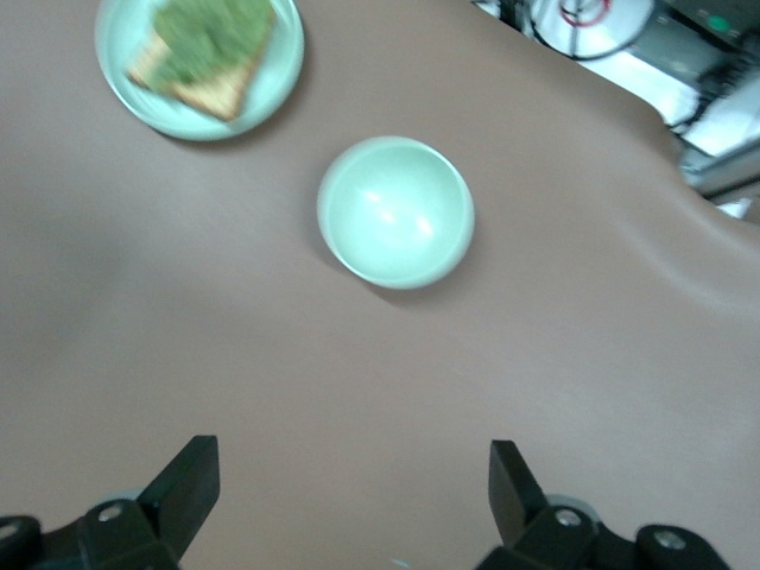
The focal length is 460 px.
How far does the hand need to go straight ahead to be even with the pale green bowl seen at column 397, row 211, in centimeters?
30.3
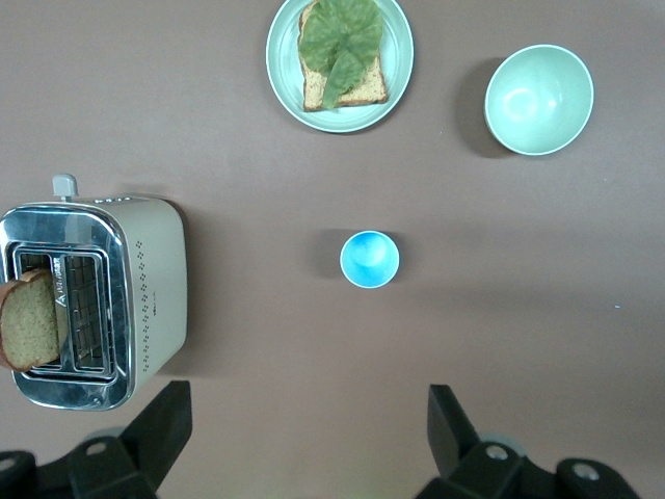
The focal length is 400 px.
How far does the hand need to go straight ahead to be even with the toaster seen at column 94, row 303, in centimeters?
32.5
